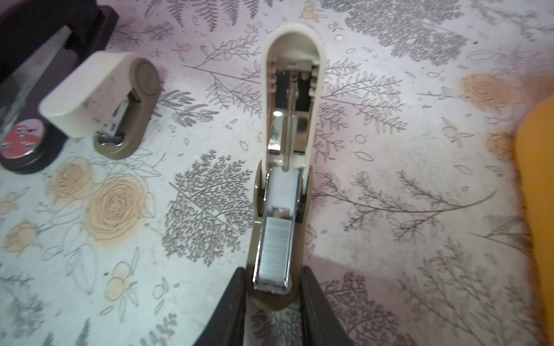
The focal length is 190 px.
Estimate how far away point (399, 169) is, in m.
0.12
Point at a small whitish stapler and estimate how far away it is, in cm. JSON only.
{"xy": [102, 101], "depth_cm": 10.9}
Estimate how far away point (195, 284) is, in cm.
10.2
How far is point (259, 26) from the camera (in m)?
0.17
